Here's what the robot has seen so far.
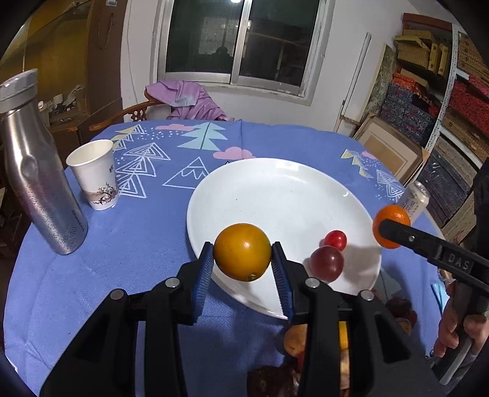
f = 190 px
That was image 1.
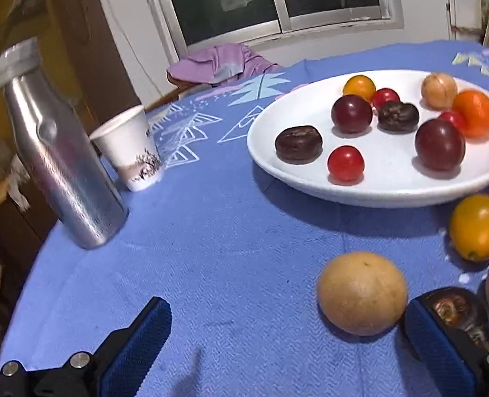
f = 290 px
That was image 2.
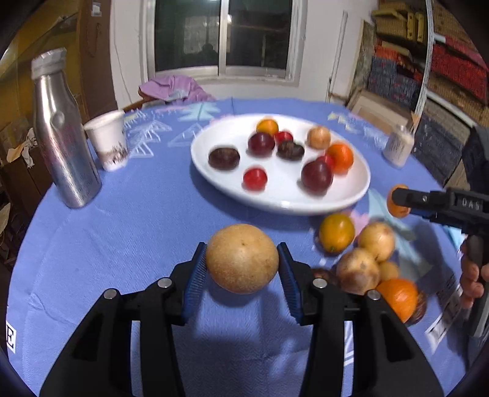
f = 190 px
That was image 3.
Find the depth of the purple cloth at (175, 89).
87.2 centimeters

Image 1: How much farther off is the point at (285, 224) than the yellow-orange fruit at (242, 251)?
14.5 centimeters

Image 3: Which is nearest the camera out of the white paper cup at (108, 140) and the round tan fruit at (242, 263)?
The round tan fruit

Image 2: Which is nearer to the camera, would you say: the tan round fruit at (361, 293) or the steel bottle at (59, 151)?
The tan round fruit

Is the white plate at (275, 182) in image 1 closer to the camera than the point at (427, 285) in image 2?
No

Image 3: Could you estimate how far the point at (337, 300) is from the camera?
6.3 centimeters

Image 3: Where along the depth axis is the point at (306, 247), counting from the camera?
17.6 centimeters

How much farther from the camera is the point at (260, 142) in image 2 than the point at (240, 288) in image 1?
10.1 centimeters

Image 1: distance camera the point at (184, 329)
14.0 centimeters

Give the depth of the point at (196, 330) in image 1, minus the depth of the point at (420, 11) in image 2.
-88.0 centimeters

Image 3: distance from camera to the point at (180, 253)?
16.3 centimeters

